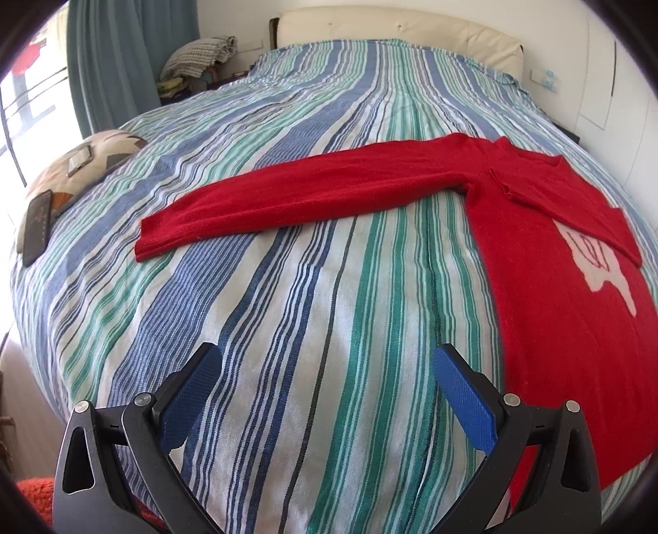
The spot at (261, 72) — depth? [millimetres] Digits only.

1185

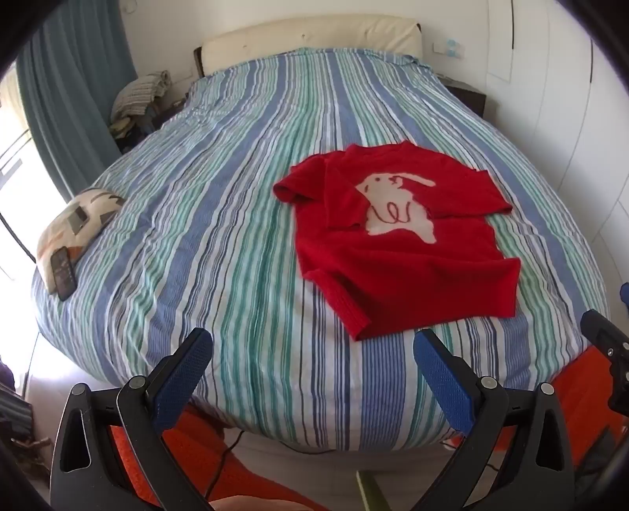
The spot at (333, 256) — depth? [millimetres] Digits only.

322

